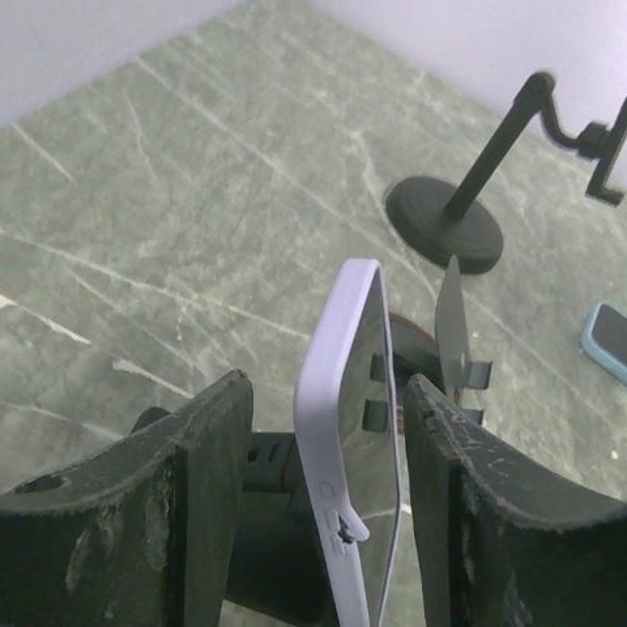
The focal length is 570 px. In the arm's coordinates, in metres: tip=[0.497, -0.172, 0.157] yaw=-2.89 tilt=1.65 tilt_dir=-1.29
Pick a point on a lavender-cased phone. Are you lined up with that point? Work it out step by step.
Lavender-cased phone: at (348, 433)
Going straight down, the gripper lands at: (326, 383)
Gap right in the picture ~ 0.010 m
Gap up in the picture ~ -0.006 m
Picture right, in the arm's axes = (cos(yaw), sin(yaw)) = (cos(-2.89), sin(-2.89)) = (-0.969, -0.249)
Picture up, in the arm's axes = (-sin(yaw), cos(yaw)) = (0.249, -0.969)
Move = gap right * picture right + gap up * picture up = 0.010 * (-0.969, -0.249) + (-0.006) * (0.249, -0.969) = (-0.011, 0.003) m
Goal = tip + move = (0.497, -0.172) + (-0.011, 0.003) = (0.486, -0.169) m
Length of the move = sqrt((-0.011)**2 + 0.003**2) = 0.011 m
Lined up (within 0.02 m)? 0.011 < 0.02, so yes
